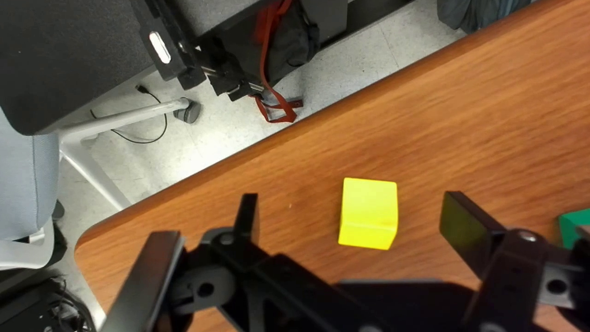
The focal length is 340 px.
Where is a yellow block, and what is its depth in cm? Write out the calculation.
Position in the image: (368, 211)
Endpoints: (366, 247), (372, 180)
Size in the image = sqrt((372 - 366)^2 + (247 - 180)^2) = 67 px
Physical size ≈ 3.9 cm
Depth = focal length * physical size / size in the image = 340 * 3.9 / 67 = 19.8 cm
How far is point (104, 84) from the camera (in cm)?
24.9
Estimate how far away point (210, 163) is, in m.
0.989
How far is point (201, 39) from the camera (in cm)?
23.8
